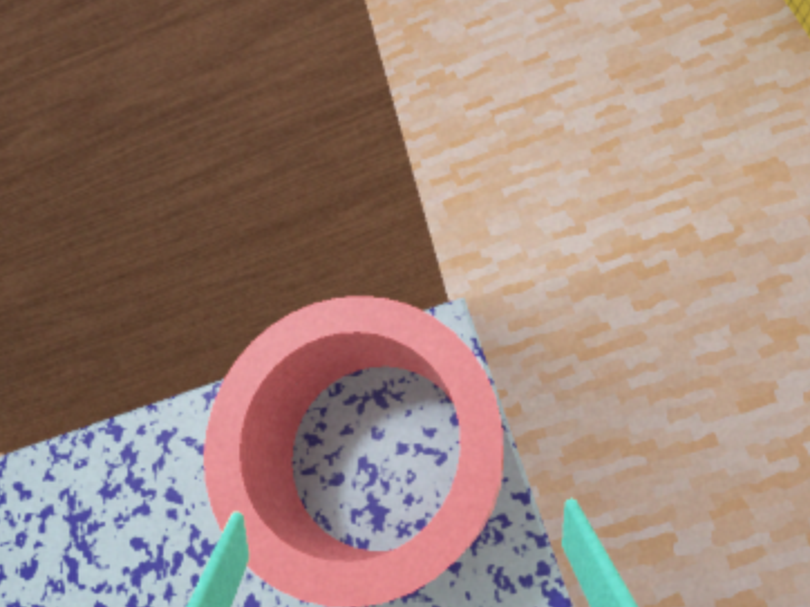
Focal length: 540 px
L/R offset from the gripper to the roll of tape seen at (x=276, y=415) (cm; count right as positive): -4.8
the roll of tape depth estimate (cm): 21.1
